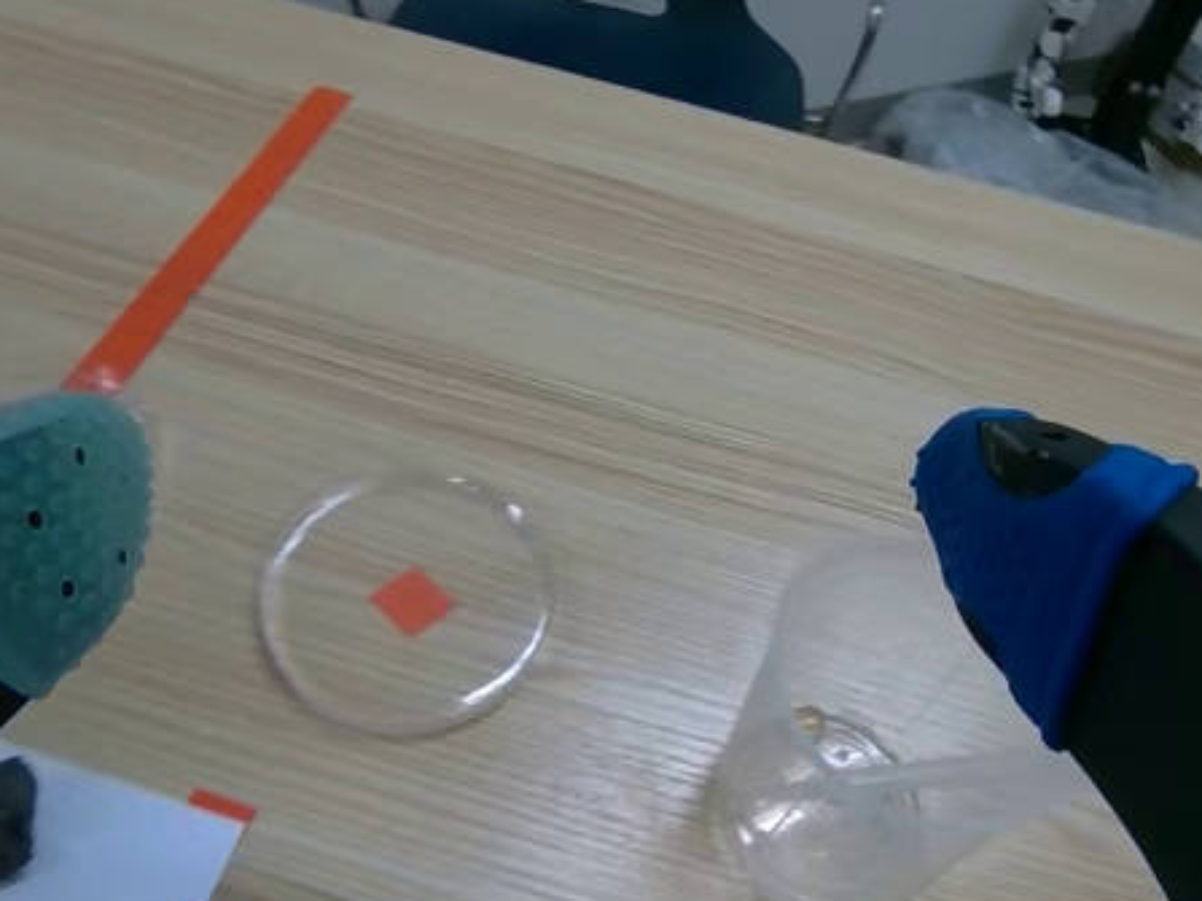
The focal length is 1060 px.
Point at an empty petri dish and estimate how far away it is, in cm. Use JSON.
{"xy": [404, 601], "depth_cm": 34.0}
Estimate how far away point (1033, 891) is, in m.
0.31
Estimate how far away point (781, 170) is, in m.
0.51
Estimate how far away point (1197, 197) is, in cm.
189.7
